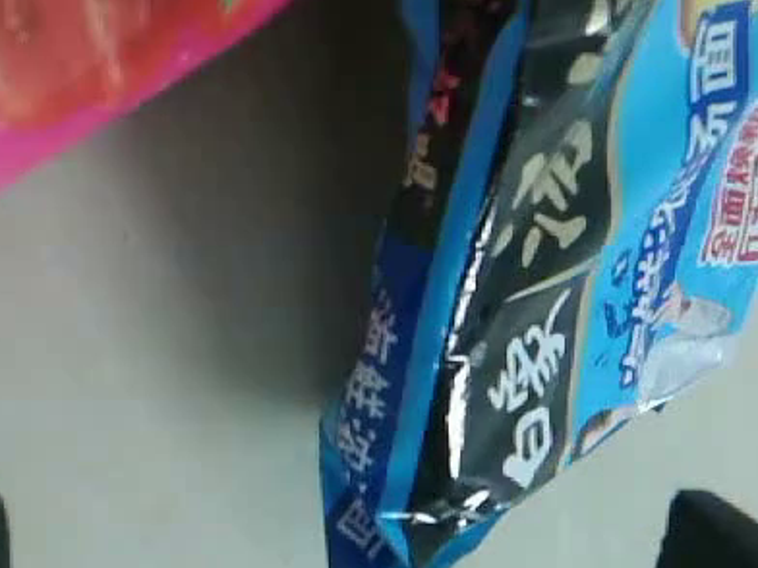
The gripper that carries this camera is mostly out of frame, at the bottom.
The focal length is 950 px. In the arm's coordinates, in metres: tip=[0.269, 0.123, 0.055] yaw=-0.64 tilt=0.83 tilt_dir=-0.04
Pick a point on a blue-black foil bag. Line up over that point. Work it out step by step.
Blue-black foil bag: at (569, 261)
Going straight down, the gripper lands at: (92, 494)
Gap right in the picture ≈ 0.058 m
Gap up in the picture ≈ 0.042 m
Picture right, in the arm's axes = (cos(yaw), sin(yaw)) = (cos(-0.64), sin(-0.64)) = (0.802, -0.597)
Picture up, in the arm's axes = (-sin(yaw), cos(yaw)) = (0.597, 0.802)
Move = gap right × picture right + gap up × picture up = 0.058 × (0.802, -0.597) + 0.042 × (0.597, 0.802) = (0.072, -0.001) m
New position = tip + move = (0.269, 0.123) + (0.072, -0.001) = (0.341, 0.122) m
Length of the move = √(0.072² + (-0.001)²) = 0.072 m
Lined up already (within 0.02 m)? 0.072 ≥ 0.02, so no
